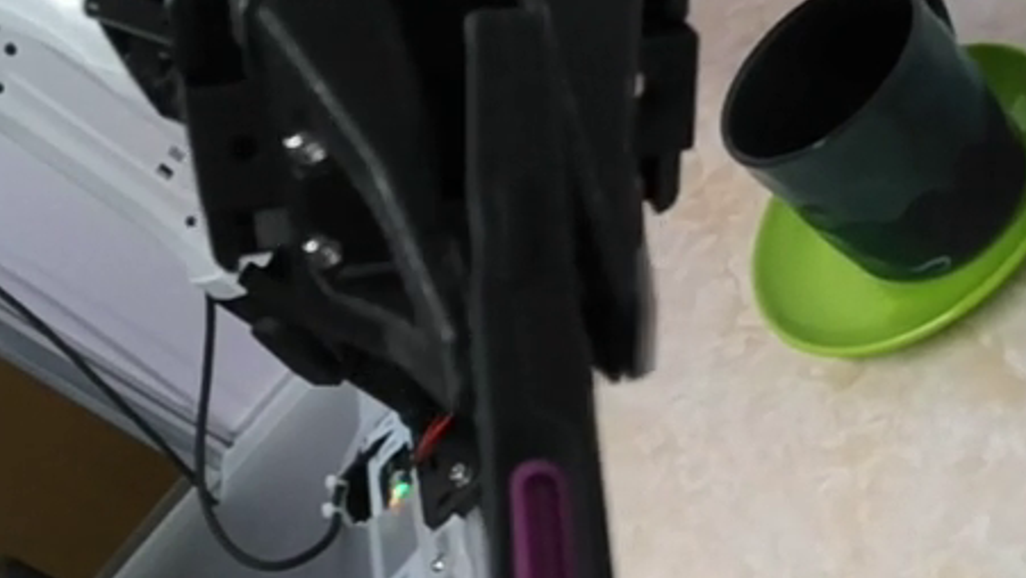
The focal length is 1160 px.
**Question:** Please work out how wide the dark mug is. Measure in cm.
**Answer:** 8.5 centimetres

